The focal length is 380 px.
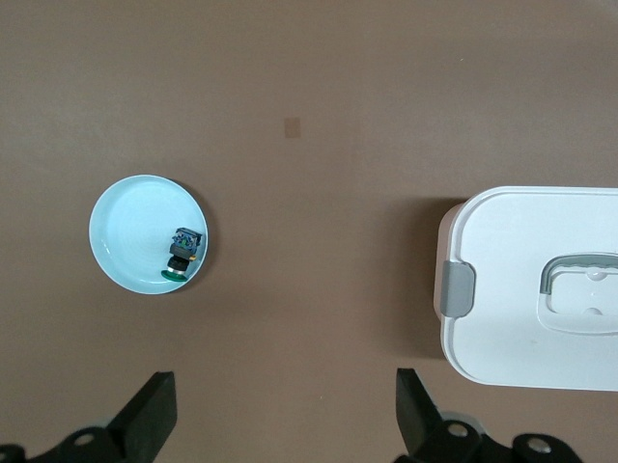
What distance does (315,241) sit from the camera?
1.912 feet

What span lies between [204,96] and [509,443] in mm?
738

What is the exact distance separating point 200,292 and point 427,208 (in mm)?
380

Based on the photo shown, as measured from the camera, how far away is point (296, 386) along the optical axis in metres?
0.614

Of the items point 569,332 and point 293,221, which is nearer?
point 569,332

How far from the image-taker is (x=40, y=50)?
55.9 cm

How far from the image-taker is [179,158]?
57.3 cm

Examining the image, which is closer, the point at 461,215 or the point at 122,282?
the point at 461,215

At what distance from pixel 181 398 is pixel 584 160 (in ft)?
2.428

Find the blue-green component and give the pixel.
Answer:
[182,251]

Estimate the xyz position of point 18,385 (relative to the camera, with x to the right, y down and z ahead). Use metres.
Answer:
(-0.497, 0.254, 0.629)

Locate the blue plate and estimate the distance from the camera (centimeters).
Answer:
[121, 242], 59.0 centimeters

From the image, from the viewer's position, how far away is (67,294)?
0.607 metres

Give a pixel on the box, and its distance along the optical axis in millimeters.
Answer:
(521, 290), 428 millimeters

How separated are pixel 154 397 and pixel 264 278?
18.24 inches

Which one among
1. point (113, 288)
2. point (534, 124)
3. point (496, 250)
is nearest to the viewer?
point (496, 250)

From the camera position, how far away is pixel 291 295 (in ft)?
1.952

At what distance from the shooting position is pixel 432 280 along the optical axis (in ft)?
1.919

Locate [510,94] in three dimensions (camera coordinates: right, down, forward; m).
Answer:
(0.292, -0.209, 0.546)

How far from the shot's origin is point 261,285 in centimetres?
59.5
